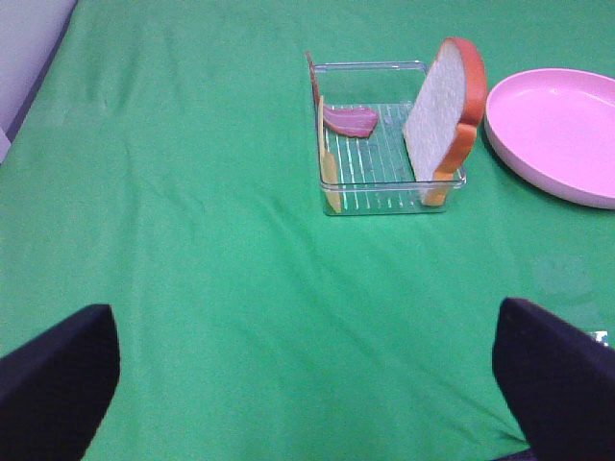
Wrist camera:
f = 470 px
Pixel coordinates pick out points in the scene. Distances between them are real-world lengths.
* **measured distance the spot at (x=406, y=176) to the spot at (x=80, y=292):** 33 cm
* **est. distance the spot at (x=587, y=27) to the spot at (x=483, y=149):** 33 cm
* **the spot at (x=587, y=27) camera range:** 69 cm
